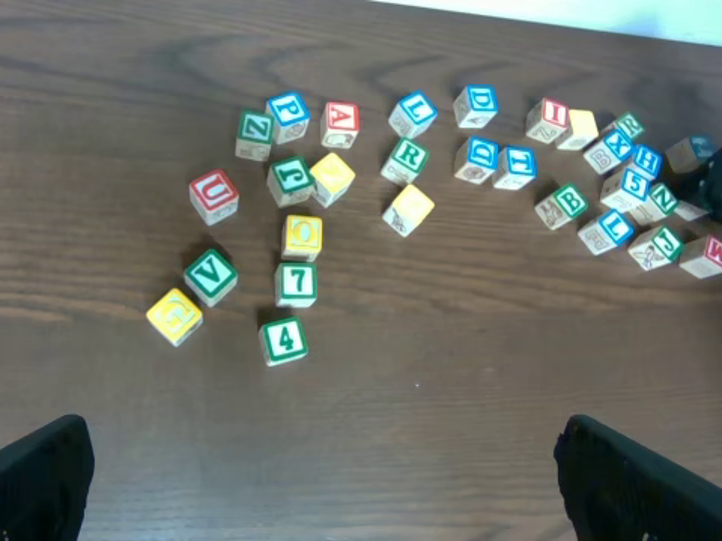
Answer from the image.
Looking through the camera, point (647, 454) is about 78 millimeters away.
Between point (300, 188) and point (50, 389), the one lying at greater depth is point (300, 188).
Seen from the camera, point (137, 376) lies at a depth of 361 millimeters.
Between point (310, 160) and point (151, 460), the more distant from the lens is point (310, 160).
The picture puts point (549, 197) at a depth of 494 millimeters.
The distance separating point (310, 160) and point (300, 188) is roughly 58 millimeters.
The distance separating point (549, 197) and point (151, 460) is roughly 425 millimeters.
